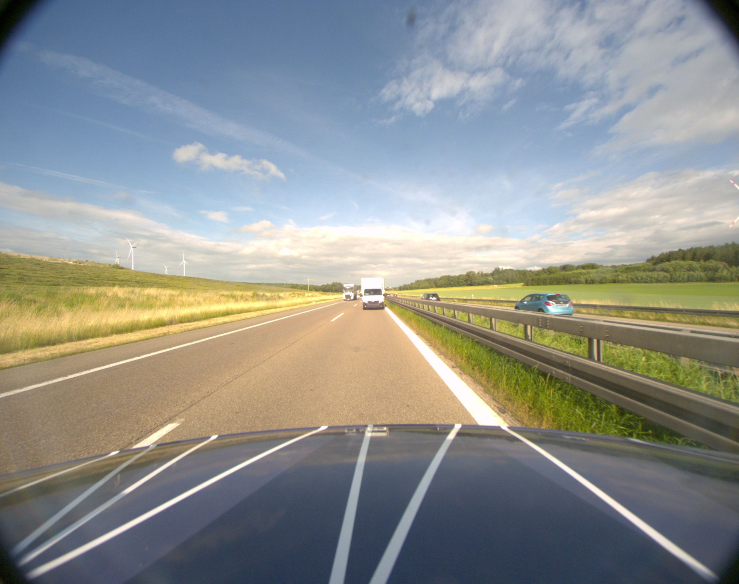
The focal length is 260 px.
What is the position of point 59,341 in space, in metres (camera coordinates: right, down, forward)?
(-12.38, 1.85, 10.32)

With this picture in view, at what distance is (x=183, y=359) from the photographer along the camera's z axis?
7.24 metres

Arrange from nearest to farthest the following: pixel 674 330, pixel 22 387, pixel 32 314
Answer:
pixel 22 387 < pixel 674 330 < pixel 32 314

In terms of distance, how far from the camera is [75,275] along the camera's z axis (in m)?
41.3

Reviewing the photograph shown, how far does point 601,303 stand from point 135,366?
735 inches

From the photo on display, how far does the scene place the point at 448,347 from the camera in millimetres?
6702

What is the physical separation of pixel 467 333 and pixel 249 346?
697cm

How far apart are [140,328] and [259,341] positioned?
901 cm

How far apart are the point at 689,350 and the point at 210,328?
57.1 ft

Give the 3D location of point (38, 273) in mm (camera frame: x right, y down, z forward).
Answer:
(-46234, -2999, 36145)

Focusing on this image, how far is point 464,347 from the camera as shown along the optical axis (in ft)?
20.2

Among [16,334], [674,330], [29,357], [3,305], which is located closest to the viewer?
[29,357]

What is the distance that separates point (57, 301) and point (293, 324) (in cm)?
2397

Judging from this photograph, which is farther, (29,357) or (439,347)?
(29,357)

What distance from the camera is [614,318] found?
12136 millimetres

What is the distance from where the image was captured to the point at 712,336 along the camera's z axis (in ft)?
31.4

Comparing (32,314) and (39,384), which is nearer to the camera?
(39,384)

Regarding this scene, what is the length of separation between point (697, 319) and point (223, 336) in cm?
2260

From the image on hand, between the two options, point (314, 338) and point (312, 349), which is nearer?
point (312, 349)

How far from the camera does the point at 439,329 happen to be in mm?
9201

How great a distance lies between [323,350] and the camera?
770 centimetres

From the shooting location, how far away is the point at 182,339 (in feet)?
36.1

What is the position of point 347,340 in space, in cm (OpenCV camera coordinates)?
(-86, 162, 935)
